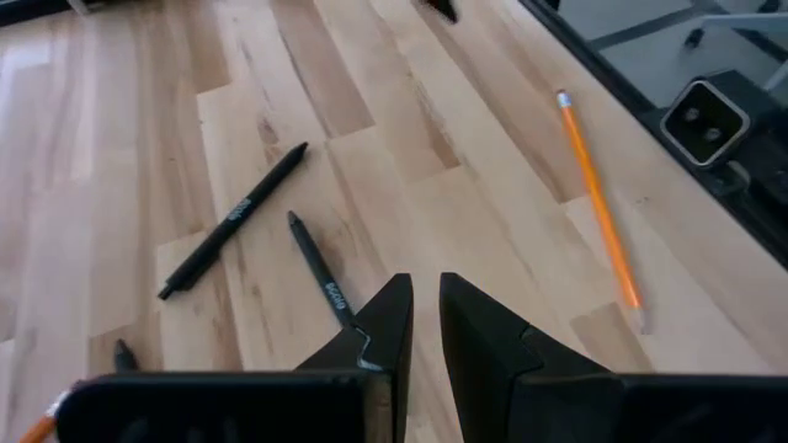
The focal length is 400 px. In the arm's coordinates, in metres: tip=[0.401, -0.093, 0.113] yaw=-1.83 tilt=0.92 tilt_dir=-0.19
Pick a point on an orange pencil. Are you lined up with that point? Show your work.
Orange pencil: pixel (633, 300)
Where the gripper would land if lowered vertically: (436, 385)
Offset right in the picture ~ 0.116 m
Offset up in the picture ~ 0.044 m
Picture right, in the arm's axes = (cos(yaw), sin(yaw)) = (cos(-1.83), sin(-1.83)) = (-0.256, -0.967)
Picture up, in the arm's axes = (-sin(yaw), cos(yaw)) = (0.967, -0.256)
Move = offset right * picture right + offset up * picture up = 0.116 * (-0.256, -0.967) + 0.044 * (0.967, -0.256) = (0.013, -0.123) m
Target = tip + move = (0.401, -0.093) + (0.013, -0.123) = (0.414, -0.216) m
Distance to move = sqrt(0.013**2 + (-0.123)**2) = 0.124 m
Lined up (within 0.02 m)? 0.124 >= 0.02, so no
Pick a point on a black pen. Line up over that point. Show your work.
Black pen: pixel (192, 268)
Where the gripper would land if lowered vertically: (436, 385)
Offset right in the picture ~ -0.151 m
Offset up in the picture ~ 0.070 m
Picture right, in the arm's axes = (cos(yaw), sin(yaw)) = (cos(-1.83), sin(-1.83)) = (-0.256, -0.967)
Picture up, in the arm's axes = (-sin(yaw), cos(yaw)) = (0.967, -0.256)
Move = offset right * picture right + offset up * picture up = -0.151 * (-0.256, -0.967) + 0.070 * (0.967, -0.256) = (0.106, 0.128) m
Target = tip + move = (0.401, -0.093) + (0.106, 0.128) = (0.507, 0.035) m
Distance to move = sqrt(0.106**2 + 0.128**2) = 0.166 m
Already lined up (within 0.02 m)? 0.166 >= 0.02, so no
